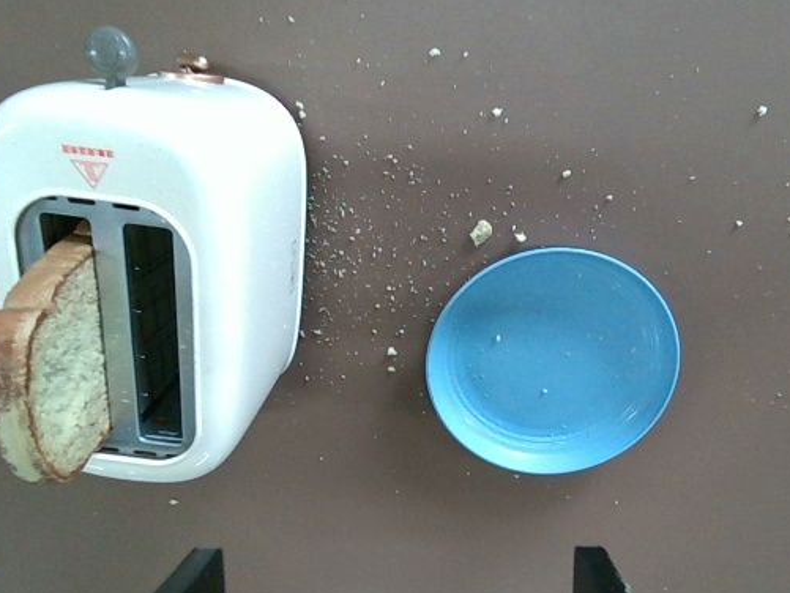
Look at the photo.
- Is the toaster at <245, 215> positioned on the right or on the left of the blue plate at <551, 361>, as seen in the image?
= left
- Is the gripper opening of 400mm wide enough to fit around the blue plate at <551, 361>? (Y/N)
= Y
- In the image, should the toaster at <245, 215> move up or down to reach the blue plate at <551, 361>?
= down
